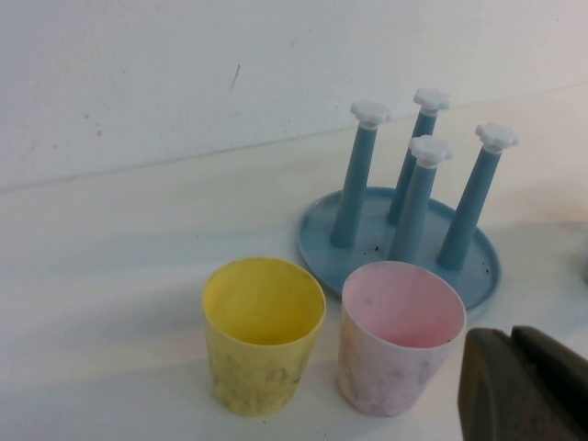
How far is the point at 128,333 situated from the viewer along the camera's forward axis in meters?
0.405

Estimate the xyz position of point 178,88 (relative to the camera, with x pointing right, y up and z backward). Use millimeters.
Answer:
(-109, 136, -541)

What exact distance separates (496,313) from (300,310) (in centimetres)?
20.3

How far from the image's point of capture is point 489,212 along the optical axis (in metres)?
0.602

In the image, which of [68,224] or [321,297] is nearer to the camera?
[321,297]

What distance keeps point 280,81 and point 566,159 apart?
0.393 metres

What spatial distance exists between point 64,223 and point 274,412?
0.850 ft

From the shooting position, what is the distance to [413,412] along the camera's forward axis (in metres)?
0.386

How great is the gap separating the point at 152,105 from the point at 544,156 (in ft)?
1.625

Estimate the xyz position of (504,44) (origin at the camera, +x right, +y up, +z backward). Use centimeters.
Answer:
(28.8, 24.8, -75.4)

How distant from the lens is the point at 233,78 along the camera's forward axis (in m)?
0.565

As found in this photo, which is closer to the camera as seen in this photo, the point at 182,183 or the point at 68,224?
the point at 68,224

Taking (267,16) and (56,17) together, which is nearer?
(56,17)

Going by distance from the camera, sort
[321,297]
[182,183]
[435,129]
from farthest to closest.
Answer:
[435,129], [182,183], [321,297]

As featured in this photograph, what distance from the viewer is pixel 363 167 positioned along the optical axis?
18.56 inches

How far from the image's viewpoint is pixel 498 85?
31.56 inches

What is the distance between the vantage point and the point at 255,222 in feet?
1.720

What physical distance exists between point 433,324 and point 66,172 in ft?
1.216

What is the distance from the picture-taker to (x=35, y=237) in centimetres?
47.4

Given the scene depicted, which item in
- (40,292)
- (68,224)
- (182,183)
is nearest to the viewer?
(40,292)

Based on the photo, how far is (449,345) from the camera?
314 mm

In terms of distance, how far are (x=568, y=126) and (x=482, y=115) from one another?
0.125m

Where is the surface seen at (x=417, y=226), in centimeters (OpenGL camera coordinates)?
(10.6, 0.1, -46.2)
